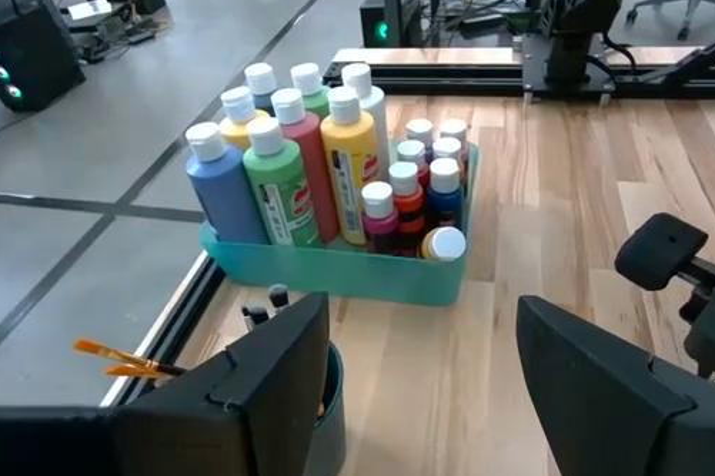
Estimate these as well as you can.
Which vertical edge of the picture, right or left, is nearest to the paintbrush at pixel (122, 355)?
left
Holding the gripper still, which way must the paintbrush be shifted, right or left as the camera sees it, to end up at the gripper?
right
